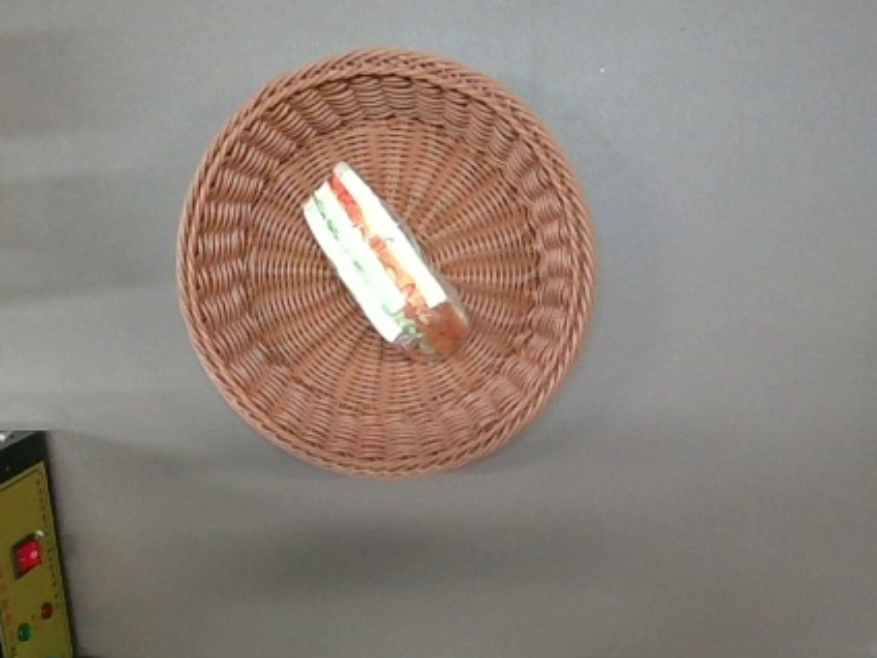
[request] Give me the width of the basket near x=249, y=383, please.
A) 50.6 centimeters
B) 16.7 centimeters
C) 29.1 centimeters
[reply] C)
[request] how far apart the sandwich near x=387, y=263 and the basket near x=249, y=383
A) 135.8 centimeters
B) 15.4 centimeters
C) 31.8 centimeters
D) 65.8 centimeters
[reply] B)
